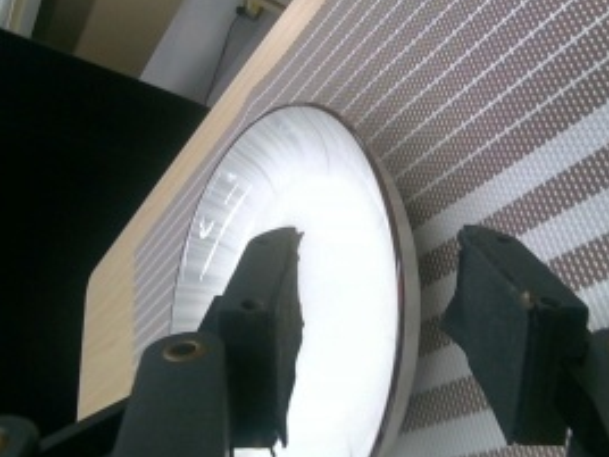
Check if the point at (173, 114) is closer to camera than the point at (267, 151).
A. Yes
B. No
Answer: B
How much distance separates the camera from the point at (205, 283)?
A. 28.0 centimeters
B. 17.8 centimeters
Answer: A
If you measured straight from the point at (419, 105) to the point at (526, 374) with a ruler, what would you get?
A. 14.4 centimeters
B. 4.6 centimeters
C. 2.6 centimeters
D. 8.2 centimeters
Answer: A
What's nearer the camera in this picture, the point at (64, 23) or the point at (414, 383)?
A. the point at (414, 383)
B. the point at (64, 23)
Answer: A
